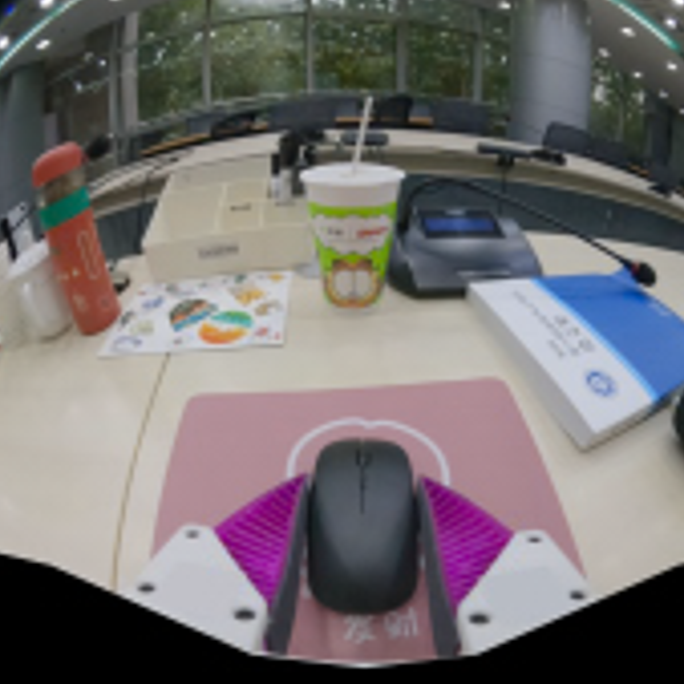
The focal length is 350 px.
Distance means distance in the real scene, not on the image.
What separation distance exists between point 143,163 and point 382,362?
7.065 ft

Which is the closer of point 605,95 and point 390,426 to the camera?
point 390,426

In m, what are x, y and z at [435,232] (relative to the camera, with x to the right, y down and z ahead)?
(0.109, -0.131, 0.399)

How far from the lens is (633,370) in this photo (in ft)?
0.76

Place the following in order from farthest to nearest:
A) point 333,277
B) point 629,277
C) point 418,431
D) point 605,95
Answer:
point 605,95
point 629,277
point 333,277
point 418,431

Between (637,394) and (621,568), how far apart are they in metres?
0.14

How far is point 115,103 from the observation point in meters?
3.03

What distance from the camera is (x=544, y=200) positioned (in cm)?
162.3

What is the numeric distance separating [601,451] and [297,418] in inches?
9.22

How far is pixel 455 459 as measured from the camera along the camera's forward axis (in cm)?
21.7

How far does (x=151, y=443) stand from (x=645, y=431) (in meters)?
0.41

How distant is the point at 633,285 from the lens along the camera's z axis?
0.35 m

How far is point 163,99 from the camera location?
335.9 centimetres

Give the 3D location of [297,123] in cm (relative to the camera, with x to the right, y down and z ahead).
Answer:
(-33.9, -154.4, 215.1)

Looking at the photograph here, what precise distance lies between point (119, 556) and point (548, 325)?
0.39 meters

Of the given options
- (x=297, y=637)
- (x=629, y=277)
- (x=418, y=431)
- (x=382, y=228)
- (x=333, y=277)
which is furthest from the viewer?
(x=629, y=277)

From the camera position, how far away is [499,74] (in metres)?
3.64

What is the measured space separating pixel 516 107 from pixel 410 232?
3948 mm

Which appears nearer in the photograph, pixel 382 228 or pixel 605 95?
pixel 382 228

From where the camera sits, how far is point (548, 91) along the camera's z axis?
2.42 m

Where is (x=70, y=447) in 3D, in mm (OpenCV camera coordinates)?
(-234, 88, 222)

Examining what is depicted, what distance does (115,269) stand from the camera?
0.47 meters

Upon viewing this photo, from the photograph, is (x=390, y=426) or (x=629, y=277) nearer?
(x=390, y=426)
